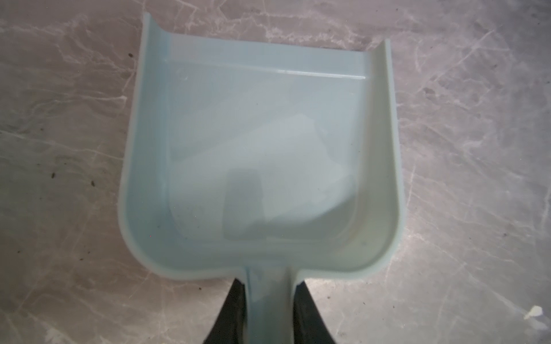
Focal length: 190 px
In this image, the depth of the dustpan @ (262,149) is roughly 11.1 centimetres.
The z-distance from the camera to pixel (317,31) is 12.3 centimetres.
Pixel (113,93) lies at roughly 12.2 centimetres from the camera.
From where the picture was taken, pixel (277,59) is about 11.9 centimetres away.
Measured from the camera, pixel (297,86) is 11.8 centimetres away.
